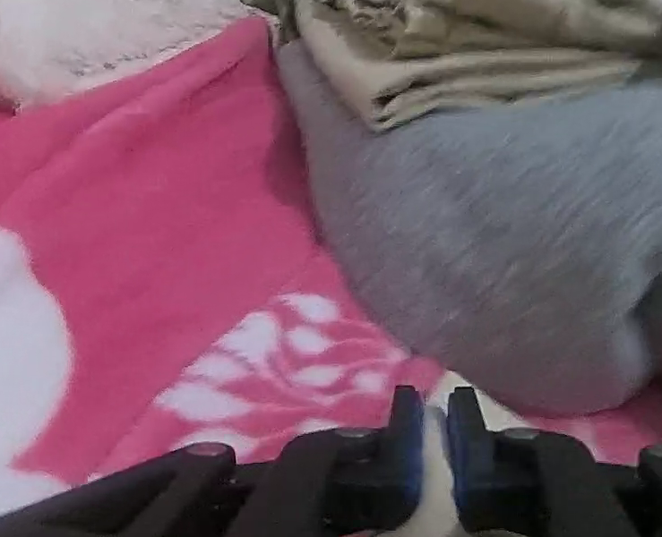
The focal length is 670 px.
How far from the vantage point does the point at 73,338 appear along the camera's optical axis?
0.17 metres

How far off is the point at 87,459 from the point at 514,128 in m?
0.16

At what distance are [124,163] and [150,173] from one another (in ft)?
0.04

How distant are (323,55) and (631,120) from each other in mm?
144

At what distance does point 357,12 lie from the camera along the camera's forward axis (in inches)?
11.83

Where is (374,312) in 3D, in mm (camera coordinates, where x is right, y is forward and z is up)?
(15, 228, -15)

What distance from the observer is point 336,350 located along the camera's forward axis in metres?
0.20

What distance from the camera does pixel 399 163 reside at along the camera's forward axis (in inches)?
9.08

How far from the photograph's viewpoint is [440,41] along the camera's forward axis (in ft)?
0.81

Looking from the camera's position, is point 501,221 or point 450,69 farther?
point 450,69

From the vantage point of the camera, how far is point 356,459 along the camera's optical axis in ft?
0.34

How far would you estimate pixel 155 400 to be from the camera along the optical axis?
165 mm

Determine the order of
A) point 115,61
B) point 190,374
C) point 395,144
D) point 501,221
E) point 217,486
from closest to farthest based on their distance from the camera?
point 217,486 < point 190,374 < point 501,221 < point 395,144 < point 115,61

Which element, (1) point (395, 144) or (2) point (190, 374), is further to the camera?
(1) point (395, 144)

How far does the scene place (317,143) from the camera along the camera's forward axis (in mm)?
271

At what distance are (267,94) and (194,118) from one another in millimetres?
54

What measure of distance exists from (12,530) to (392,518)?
0.06 meters

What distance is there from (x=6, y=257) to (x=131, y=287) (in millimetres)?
39

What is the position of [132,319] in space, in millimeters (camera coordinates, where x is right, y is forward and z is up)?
(-56, 183, -15)

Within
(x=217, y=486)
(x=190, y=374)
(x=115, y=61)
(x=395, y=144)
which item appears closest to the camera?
(x=217, y=486)

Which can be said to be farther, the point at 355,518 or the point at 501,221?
the point at 501,221

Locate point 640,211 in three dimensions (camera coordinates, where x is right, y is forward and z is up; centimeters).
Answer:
(9.0, 18.1, 1.7)

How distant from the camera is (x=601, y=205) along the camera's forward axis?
0.611 ft
